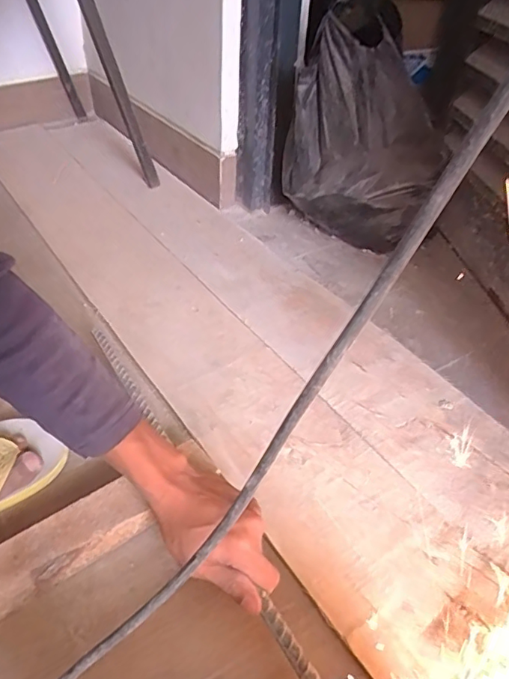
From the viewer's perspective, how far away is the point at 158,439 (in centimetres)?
41.9

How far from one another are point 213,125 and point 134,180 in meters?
0.220

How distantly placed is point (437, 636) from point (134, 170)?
0.948 meters

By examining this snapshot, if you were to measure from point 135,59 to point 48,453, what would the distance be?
810 mm

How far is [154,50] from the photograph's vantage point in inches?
37.62

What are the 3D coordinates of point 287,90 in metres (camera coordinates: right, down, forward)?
(0.046, -0.360, 0.801)

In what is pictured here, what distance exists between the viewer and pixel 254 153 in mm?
911

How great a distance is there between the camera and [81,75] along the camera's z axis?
1277 millimetres

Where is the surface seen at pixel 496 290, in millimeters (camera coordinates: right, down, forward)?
(342, -67, 786)

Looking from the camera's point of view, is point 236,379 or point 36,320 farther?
point 236,379

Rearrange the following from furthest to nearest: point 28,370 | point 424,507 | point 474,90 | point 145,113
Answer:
point 145,113, point 474,90, point 424,507, point 28,370

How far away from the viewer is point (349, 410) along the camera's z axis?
1.941 ft

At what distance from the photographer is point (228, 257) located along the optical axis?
817mm

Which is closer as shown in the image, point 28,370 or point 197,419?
point 28,370

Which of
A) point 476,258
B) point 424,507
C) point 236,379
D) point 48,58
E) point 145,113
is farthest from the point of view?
point 48,58

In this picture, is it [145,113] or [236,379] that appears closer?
[236,379]

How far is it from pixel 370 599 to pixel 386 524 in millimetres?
74

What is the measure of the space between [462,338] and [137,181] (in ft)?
2.183

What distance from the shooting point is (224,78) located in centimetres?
83.3

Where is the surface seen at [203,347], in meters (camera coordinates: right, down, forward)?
(-0.067, 0.012, 0.667)

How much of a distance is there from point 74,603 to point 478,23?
2.929ft

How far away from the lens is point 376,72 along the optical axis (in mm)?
773

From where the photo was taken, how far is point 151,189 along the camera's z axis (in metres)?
1.021
